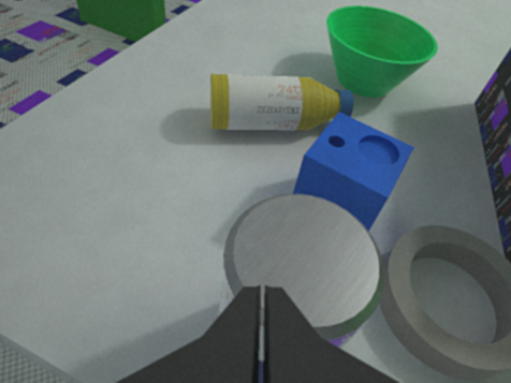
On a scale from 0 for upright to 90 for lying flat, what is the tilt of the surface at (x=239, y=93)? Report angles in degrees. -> approximately 55 degrees
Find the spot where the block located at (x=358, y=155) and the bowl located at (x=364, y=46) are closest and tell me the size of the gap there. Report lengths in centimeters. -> approximately 11.5 cm
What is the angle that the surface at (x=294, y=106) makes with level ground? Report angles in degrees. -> approximately 58 degrees
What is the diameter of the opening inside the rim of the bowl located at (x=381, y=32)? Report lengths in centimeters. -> approximately 11.9 cm
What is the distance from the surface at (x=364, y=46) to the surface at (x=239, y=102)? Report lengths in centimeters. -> approximately 22.7 cm
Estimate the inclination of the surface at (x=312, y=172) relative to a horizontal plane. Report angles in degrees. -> approximately 90 degrees
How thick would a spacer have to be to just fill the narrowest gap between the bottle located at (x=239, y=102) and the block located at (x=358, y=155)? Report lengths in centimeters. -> approximately 4.3 cm
